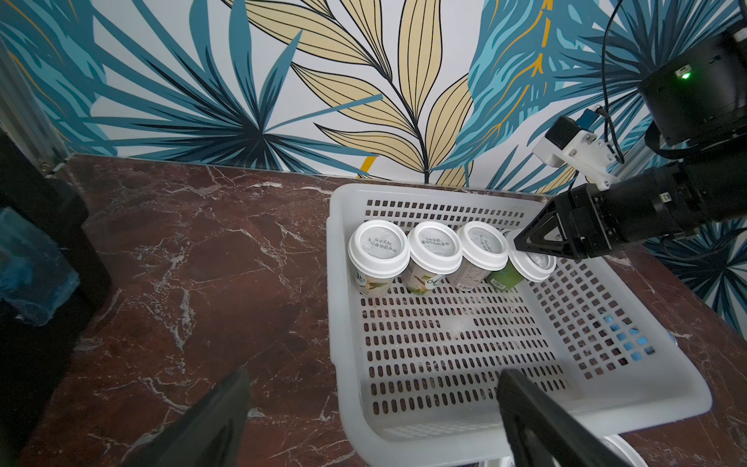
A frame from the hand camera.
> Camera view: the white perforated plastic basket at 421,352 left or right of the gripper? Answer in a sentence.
The side of the gripper that the white perforated plastic basket at 421,352 is on is the right.
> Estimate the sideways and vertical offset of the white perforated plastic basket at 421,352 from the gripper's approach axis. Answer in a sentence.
The in-plane displacement from the gripper axis to the white perforated plastic basket at 421,352 amounts to 5.7cm right and 16.9cm down.
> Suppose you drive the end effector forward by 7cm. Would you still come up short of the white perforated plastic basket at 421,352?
yes
